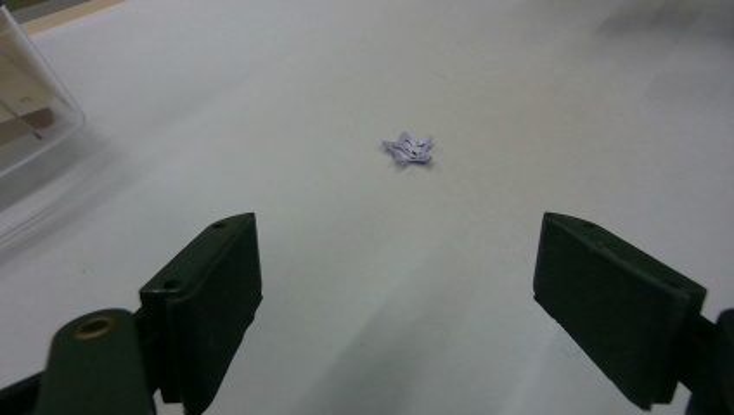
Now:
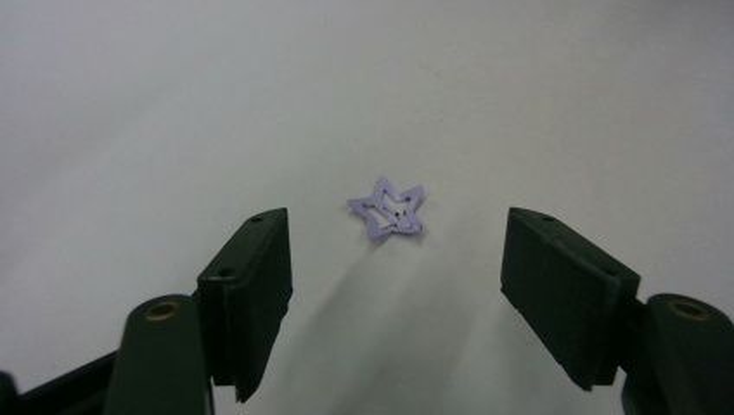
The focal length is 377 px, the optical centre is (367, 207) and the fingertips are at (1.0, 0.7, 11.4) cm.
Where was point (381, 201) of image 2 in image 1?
[404, 145]
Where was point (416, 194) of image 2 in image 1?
[427, 142]
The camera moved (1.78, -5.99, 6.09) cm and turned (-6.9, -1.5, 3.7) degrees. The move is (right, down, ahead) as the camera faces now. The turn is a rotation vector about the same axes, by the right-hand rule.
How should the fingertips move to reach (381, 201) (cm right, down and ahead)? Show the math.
In image 1: (404, 145)
Lens distortion: small
Corrected for the turn = (404, 145) rotated by (6.9, 1.5, -3.7) degrees = (409, 94)
Disparity in y = 94 - 201 = -107 px
Pixels from centre = 94 - 207 = -113 px
Depth = (focal length × move down - pixels from centre × move ahead) / disparity = (377 × (-5.99) - (-113) × 6.09) / (-107) = (-2258.23 - (-688.17)) / (-107) = -1570.06 / (-107) = 14.7 cm
Right of the camera = (x - centre x) × depth / focal length = (381 - 367) × 14.7 / 377 = 0.5 cm
Down from the camera = (y - centre y) × depth / focal length = (201 - 207) × 14.7 / 377 = -0.2 cm
From the fingertips = (right, down, depth) - fingertips = (0.5, -0.2, 14.7) - (1.0, 0.7, 11.4) = (-0.5, -0.9, 3.3) cm
Between the fingers? no
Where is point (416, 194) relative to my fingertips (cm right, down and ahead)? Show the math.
In image 1: (427, 142)
Lens distortion: small
Corrected for the turn = (427, 142) rotated by (6.9, 1.5, -3.7) degrees = (433, 89)
Disparity in y = 89 - 194 = -105 px
Pixels from centre = 89 - 207 = -118 px
Depth = (focal length × move down - pixels from centre × move ahead) / disparity = (377 × (-5.99) - (-118) × 6.09) / (-105) = (-2258.23 - (-718.62)) / (-105) = -1539.61 / (-105) = 14.7 cm
Right of the camera = (x - centre x) × depth / focal length = (416 - 367) × 14.7 / 377 = 1.9 cm
Down from the camera = (y - centre y) × depth / focal length = (194 - 207) × 14.7 / 377 = -0.5 cm
From the fingertips = (right, down, depth) - fingertips = (1.9, -0.5, 14.7) - (1.0, 0.7, 11.4) = (0.9, -1.2, 3.3) cm
Between the fingers? no
